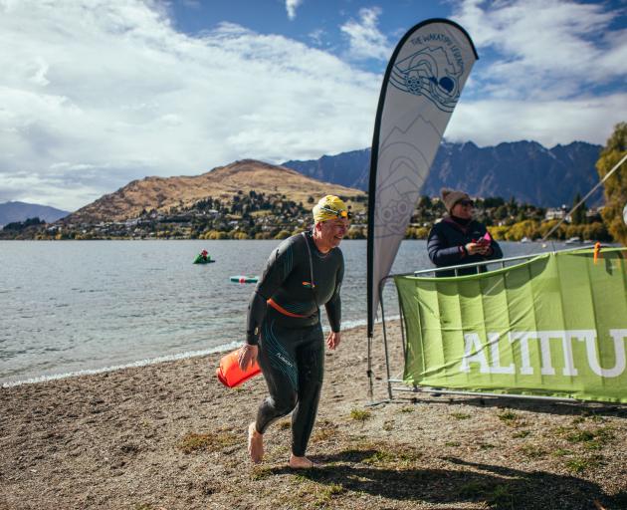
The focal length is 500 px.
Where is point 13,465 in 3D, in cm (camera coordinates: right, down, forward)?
(-358, 251, 602)

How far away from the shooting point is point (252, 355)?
14.0 feet

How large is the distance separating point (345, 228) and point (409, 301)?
8.68 ft

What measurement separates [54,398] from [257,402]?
434cm

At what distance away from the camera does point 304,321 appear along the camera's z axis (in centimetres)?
459

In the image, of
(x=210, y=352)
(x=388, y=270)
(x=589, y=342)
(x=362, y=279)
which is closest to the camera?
(x=589, y=342)

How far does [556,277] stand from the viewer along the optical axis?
555 centimetres

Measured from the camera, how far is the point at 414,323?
265 inches

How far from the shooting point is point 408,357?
22.6 ft

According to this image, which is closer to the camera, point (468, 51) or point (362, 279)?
point (468, 51)

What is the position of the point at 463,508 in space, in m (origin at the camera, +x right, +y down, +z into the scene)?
(1.11, 1.87, 3.73)

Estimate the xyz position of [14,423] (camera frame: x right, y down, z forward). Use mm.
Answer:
(-4735, 2671, 7988)

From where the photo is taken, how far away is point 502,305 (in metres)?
5.96

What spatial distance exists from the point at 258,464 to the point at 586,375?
3.58 m

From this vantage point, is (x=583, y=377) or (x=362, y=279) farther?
(x=362, y=279)

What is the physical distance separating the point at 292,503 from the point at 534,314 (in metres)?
3.40

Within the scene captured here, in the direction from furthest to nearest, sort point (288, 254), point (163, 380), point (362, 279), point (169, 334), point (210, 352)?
1. point (362, 279)
2. point (169, 334)
3. point (210, 352)
4. point (163, 380)
5. point (288, 254)

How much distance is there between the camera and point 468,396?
6453 mm

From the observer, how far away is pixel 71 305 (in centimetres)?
3114

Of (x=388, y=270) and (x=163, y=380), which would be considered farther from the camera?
(x=163, y=380)

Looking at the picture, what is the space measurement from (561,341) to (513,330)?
53 centimetres

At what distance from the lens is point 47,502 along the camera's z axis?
4785 mm

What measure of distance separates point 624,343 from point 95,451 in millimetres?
6213
